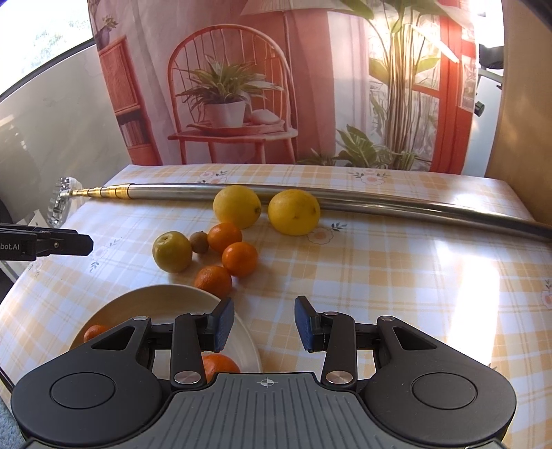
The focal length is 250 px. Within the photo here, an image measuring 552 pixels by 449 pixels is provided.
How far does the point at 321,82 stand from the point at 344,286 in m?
0.56

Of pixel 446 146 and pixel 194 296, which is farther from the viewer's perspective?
pixel 446 146

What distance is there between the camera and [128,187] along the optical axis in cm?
42.8

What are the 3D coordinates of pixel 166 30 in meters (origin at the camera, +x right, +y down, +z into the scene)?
(-0.300, -0.646, 0.552)

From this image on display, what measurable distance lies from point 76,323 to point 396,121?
770mm

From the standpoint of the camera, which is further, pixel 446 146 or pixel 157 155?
pixel 157 155

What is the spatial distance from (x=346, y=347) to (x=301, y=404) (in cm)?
2.8

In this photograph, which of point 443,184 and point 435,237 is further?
point 443,184

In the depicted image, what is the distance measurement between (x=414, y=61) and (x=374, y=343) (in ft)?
2.16

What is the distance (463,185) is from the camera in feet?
1.15

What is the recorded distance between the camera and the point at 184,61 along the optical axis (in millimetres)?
622

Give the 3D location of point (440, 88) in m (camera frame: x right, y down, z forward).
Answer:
(0.434, -0.376, 0.440)

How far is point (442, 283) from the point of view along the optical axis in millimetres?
223

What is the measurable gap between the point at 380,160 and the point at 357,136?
9.1 cm

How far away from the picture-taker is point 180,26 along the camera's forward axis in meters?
0.54

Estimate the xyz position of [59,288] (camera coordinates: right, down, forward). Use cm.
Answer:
(-30.5, 7.0, 29.2)

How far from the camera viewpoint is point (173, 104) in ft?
2.44

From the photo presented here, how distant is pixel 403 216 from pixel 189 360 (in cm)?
31.1

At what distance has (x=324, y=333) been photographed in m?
0.09

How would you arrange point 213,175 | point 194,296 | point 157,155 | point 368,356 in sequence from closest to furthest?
1. point 368,356
2. point 194,296
3. point 213,175
4. point 157,155

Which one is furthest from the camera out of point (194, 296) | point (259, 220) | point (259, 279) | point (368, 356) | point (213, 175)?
point (213, 175)

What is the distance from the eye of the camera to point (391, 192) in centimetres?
35.7

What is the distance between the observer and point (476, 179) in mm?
366
